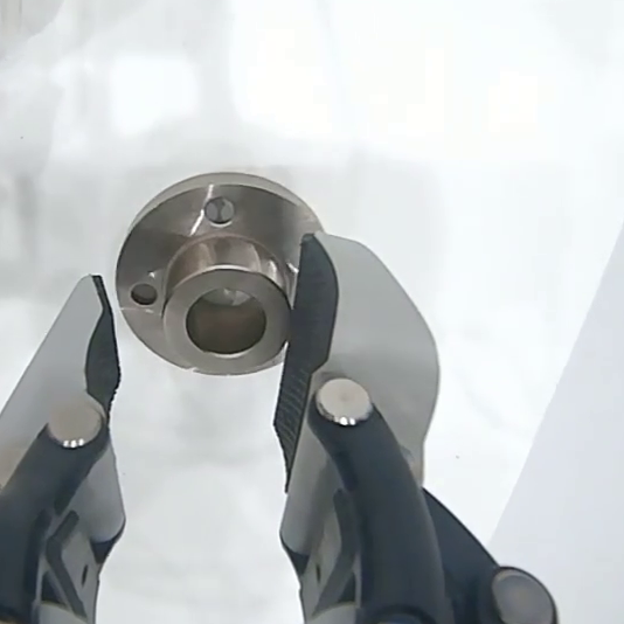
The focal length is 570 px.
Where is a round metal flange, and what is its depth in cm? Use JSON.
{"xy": [205, 277], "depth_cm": 11.7}
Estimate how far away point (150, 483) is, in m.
0.192
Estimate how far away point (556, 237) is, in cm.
14.9
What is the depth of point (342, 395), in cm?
8.8
